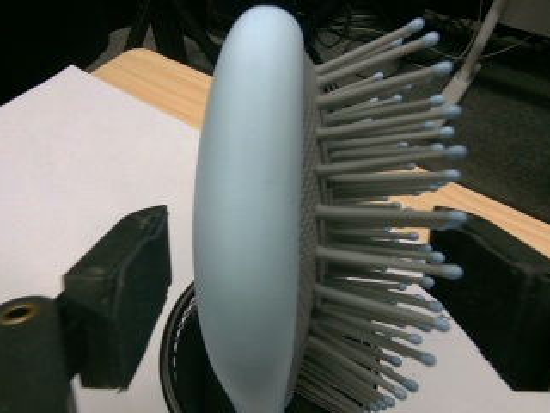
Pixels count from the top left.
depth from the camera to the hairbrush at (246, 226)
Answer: 0.059m
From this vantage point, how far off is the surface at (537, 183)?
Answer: 1.188m
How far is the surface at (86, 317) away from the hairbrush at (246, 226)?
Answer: 0.033m
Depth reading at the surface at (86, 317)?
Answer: 0.063m
